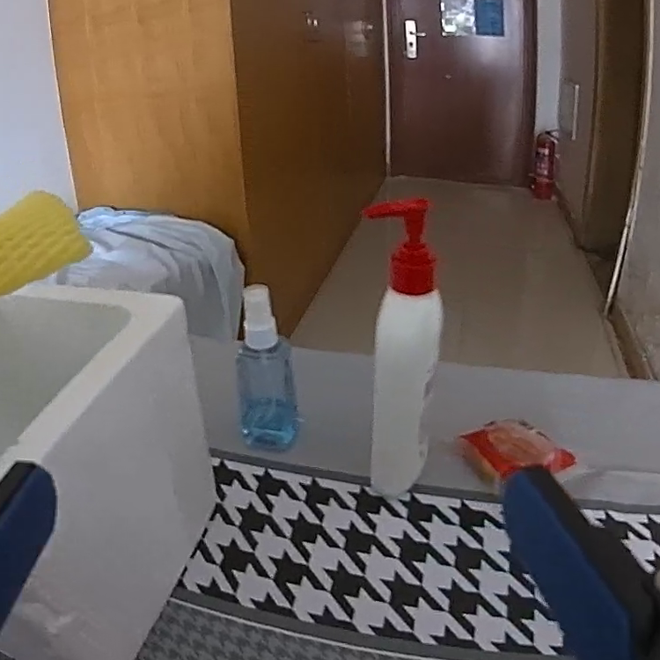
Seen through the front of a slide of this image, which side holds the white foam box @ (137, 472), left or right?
Left
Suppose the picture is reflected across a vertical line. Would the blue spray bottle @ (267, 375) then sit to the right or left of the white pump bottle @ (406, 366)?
Right
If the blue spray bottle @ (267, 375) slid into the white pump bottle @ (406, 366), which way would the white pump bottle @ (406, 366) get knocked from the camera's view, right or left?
Right
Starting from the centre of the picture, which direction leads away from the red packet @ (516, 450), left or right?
Left
